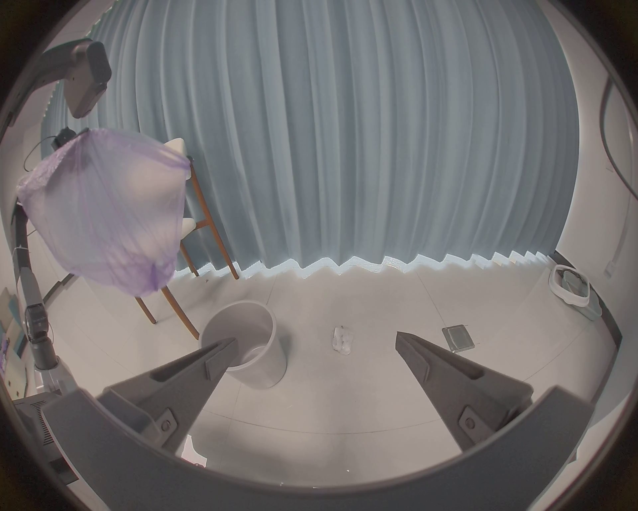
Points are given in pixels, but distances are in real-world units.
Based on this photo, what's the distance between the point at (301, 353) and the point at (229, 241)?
About 69.9 centimetres
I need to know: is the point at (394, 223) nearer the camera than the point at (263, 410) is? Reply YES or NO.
NO
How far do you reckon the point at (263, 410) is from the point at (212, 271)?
About 96.6 centimetres
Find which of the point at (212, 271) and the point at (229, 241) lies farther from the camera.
The point at (212, 271)
